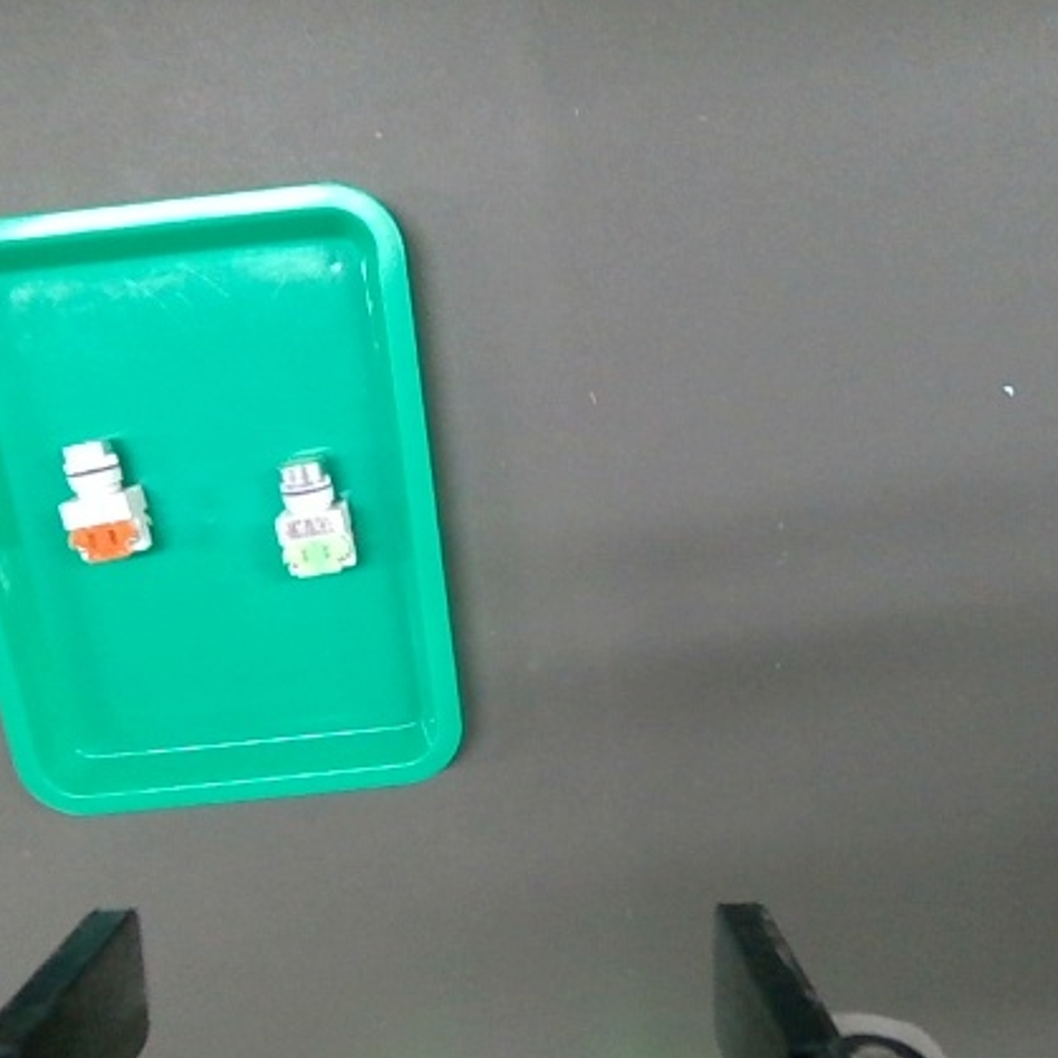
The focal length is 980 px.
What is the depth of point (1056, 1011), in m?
0.671
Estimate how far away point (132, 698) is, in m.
0.590
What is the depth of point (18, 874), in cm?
62.6
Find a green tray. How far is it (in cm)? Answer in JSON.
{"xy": [220, 337], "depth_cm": 52.9}
